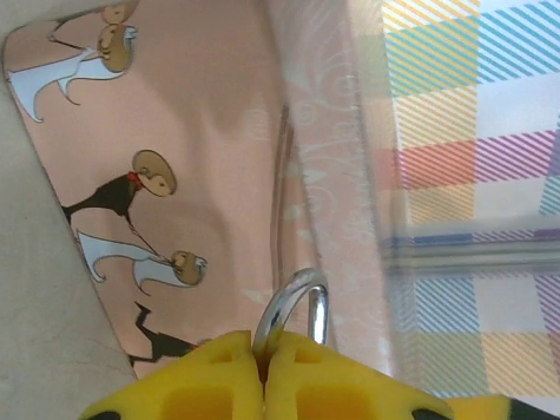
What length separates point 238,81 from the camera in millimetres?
99

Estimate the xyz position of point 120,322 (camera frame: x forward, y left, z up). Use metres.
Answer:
(0.142, 0.049, -0.035)

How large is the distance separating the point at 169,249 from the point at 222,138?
3.7 cm

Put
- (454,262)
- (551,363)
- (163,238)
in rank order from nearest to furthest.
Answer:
1. (163,238)
2. (551,363)
3. (454,262)

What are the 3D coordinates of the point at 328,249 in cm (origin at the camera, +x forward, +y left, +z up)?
(11.1, -1.1, -0.9)

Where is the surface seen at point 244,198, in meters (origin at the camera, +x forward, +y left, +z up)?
(0.112, 0.009, 0.003)

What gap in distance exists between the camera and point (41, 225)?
0.392 ft

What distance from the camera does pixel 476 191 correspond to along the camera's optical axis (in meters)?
0.66

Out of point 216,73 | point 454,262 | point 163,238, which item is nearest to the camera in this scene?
point 216,73

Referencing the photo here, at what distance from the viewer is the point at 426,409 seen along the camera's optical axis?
66 millimetres

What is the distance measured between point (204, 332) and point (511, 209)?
65.9cm

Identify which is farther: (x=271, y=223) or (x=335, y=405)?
(x=271, y=223)

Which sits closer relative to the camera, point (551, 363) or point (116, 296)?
point (116, 296)

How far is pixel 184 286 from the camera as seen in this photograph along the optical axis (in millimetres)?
129

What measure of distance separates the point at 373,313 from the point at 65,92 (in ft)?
0.30

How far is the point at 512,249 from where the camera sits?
745 mm

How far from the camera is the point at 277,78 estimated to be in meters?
0.10

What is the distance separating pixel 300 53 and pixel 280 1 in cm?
1.1

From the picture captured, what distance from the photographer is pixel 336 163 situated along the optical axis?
101 millimetres

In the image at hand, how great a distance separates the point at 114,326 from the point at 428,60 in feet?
1.47

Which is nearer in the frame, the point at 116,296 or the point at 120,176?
the point at 120,176

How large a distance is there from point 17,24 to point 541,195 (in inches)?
27.27

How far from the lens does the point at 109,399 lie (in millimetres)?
67
